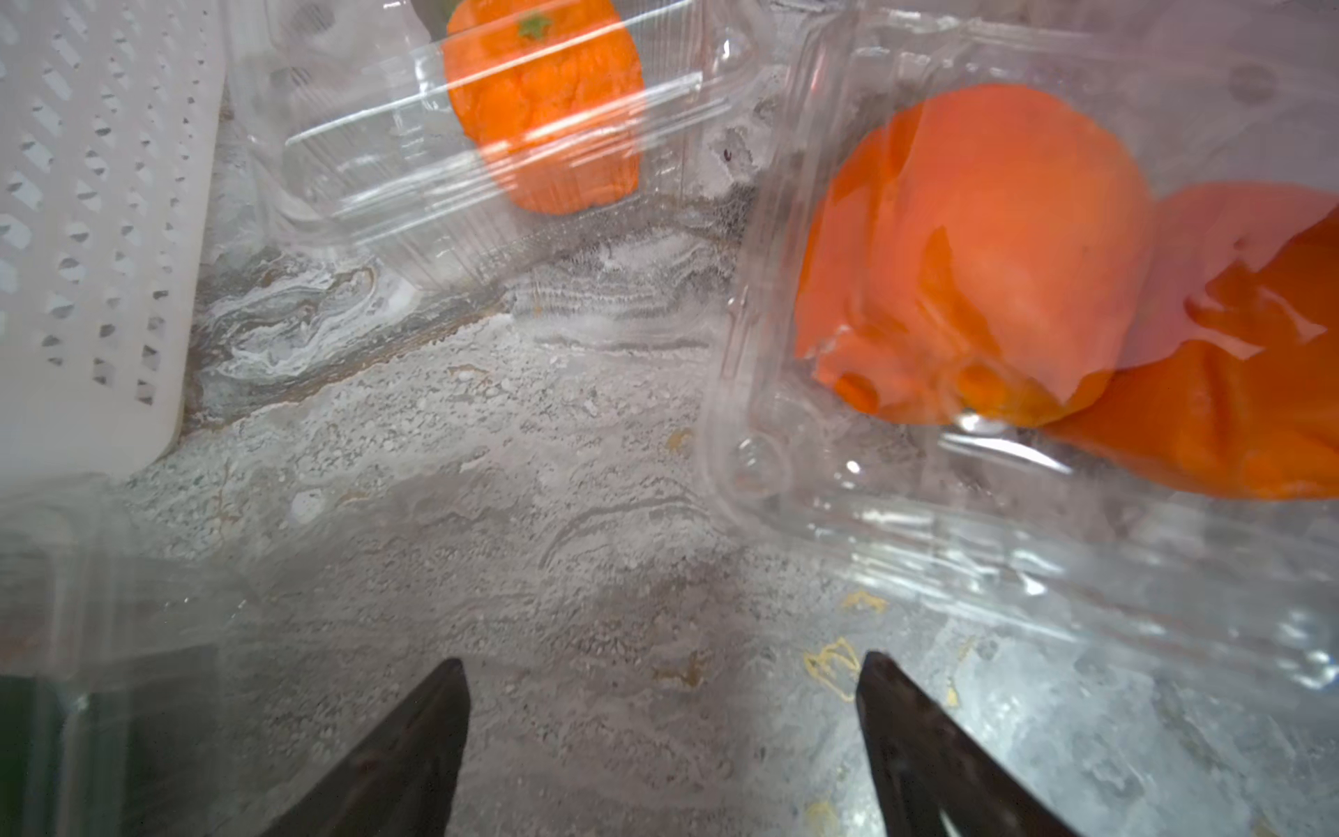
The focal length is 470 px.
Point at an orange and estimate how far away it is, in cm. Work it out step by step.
Position in the image: (541, 62)
Edges: (452, 107), (637, 107)
Size in pixels = 637 - 452 = 185 px
Real size ≈ 5.5 cm
Depth = focal length × real size / size in pixels = 470 × 5.5 / 185 = 14.0 cm
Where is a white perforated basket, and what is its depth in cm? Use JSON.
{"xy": [109, 68], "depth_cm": 19.7}
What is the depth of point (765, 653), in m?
0.132
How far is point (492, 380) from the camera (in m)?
0.159
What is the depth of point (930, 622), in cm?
13.3
